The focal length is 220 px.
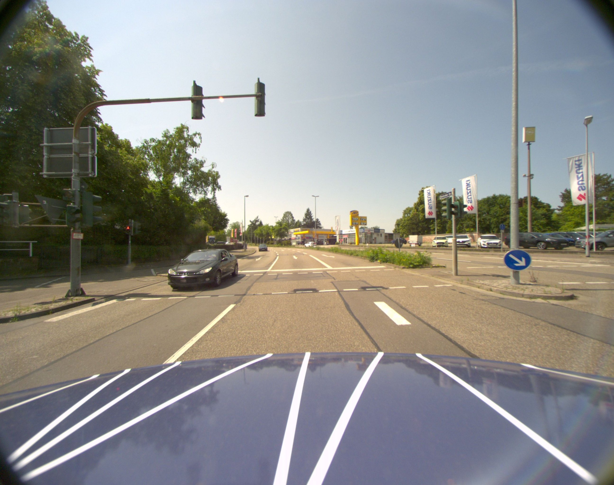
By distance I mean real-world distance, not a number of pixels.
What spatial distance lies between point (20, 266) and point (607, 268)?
2989 centimetres

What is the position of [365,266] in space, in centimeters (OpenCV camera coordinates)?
(358, 137, 1352)

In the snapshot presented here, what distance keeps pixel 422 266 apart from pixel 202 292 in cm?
1059

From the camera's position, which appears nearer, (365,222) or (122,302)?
(122,302)

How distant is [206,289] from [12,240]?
1649 cm

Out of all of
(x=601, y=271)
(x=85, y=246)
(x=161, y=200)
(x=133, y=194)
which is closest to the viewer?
(x=601, y=271)

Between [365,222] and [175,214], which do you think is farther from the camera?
[365,222]

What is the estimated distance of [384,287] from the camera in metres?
7.51

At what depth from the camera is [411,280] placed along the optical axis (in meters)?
8.60

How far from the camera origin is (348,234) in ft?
225

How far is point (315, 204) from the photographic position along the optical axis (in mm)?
41627

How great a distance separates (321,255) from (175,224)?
14.7m

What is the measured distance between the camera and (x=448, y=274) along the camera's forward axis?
31.4 feet

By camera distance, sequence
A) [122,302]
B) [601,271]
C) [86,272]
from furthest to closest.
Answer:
[86,272] → [601,271] → [122,302]

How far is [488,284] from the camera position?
24.4 ft

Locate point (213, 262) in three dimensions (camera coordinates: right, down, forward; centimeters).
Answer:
(-366, 69, 832)

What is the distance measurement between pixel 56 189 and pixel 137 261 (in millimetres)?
6481

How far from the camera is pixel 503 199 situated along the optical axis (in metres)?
77.6

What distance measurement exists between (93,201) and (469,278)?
45.0 ft

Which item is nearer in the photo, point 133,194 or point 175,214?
point 175,214

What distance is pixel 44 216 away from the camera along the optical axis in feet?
19.9

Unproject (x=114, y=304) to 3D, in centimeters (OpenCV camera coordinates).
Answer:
(-577, 177, 643)

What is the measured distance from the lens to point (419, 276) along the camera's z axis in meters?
9.44
